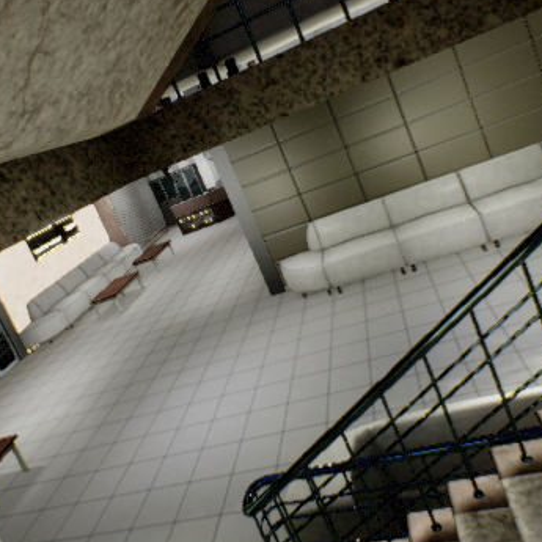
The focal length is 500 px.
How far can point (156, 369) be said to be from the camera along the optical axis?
854cm

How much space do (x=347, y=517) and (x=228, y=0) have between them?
3447mm

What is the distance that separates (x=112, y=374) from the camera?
9.07 m

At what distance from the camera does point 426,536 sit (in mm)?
3222

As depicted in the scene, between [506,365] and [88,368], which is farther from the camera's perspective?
[88,368]

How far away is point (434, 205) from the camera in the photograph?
27.4ft

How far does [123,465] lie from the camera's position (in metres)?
6.33

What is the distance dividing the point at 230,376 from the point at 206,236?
33.3ft

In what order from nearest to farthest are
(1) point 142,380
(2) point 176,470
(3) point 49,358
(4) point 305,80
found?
(4) point 305,80
(2) point 176,470
(1) point 142,380
(3) point 49,358

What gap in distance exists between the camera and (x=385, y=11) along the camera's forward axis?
88.4 inches

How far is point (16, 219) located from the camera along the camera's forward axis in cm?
179

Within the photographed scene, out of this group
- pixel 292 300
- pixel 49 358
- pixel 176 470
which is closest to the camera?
pixel 176 470

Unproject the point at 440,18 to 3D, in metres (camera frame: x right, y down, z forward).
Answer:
(0.76, -1.15, 2.23)

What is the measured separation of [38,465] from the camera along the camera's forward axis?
7097 mm

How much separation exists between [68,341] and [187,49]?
35.9 feet

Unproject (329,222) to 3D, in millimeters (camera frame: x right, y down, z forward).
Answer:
(964, -884, 8798)

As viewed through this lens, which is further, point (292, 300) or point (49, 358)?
point (49, 358)

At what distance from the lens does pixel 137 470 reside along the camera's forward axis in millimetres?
6135

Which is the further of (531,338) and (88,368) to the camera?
(88,368)

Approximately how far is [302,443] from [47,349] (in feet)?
28.6

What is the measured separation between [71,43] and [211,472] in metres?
5.06

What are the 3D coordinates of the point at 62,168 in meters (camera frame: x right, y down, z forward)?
(-0.95, -0.46, 2.14)

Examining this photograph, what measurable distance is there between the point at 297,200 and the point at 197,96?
645 cm
